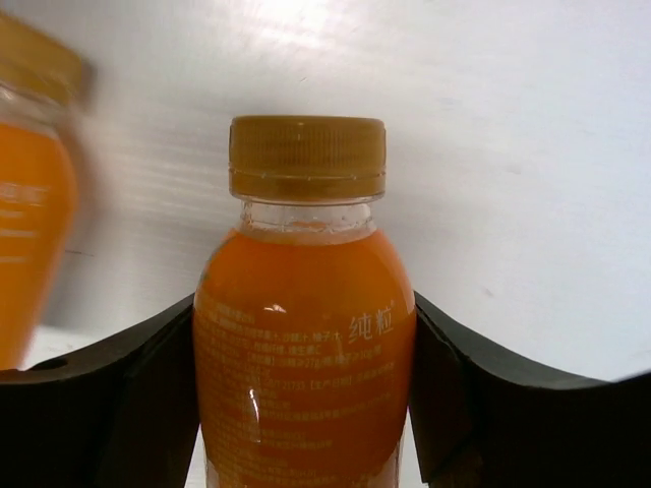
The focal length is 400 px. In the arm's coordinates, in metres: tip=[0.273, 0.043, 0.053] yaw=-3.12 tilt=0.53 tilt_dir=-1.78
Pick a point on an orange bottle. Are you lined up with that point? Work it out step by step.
Orange bottle: at (305, 336)
Spot straight below the gripper: (308, 294)
Offset right in the image ≈ -0.006 m
Offset up in the image ≈ 0.020 m (as if seen from straight overhead; perspective puts the point's pixel below the landing spot)
Image right, in the arm's axes = (cos(yaw), sin(yaw)) = (cos(-3.12), sin(-3.12)) = (-1.000, -0.022)
Image up, in the arm's axes = (-sin(yaw), cos(yaw)) = (0.022, -1.000)
Move = offset right × image right + offset up × image up = -0.006 × (-1.000, -0.022) + 0.020 × (0.022, -1.000) = (0.006, -0.020) m
Goal = tip + move = (0.273, 0.043) + (0.006, -0.020) = (0.279, 0.023) m
Length of the move = √(0.006² + (-0.020)²) = 0.021 m
Lined up (within 0.02 m)? 0.021 ≥ 0.02, so no
